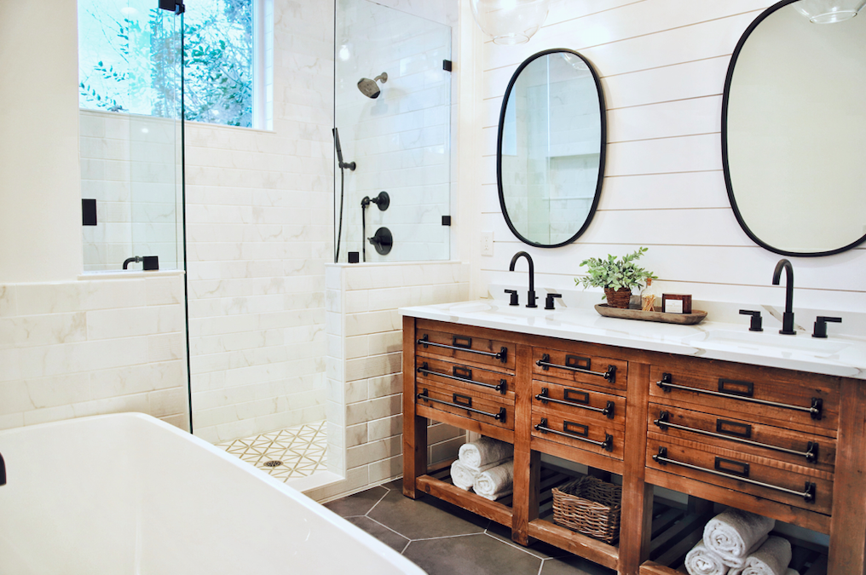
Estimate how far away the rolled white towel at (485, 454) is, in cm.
254.7
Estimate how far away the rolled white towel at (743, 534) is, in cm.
178.6
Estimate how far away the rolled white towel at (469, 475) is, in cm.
253.3
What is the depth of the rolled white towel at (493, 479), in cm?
244.3
